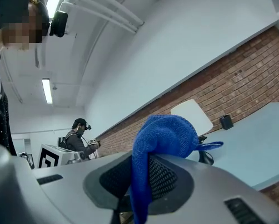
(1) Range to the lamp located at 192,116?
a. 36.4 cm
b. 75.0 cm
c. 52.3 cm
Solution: a
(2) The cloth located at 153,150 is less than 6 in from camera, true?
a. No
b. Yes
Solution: b
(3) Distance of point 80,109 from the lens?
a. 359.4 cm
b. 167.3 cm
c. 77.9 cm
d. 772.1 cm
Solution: a
